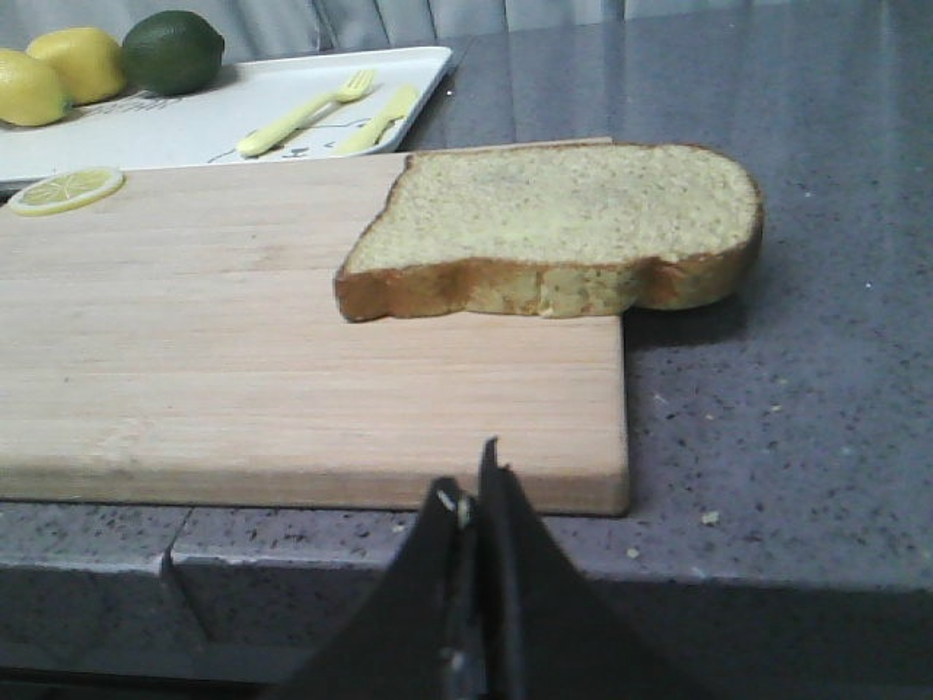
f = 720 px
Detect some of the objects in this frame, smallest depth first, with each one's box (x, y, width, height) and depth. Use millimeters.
1. bread slice: [335, 143, 429, 178], 250 mm
2. wooden cutting board: [0, 153, 627, 360], 256 mm
3. lemon slice: [7, 166, 117, 50], 389 mm
4. yellow plastic fork: [236, 69, 139, 87], 463 mm
5. yellow plastic knife: [334, 85, 84, 70], 514 mm
6. white tray: [0, 47, 452, 141], 540 mm
7. yellow lemon: [0, 48, 71, 79], 566 mm
8. yellow lemon: [26, 26, 101, 79], 610 mm

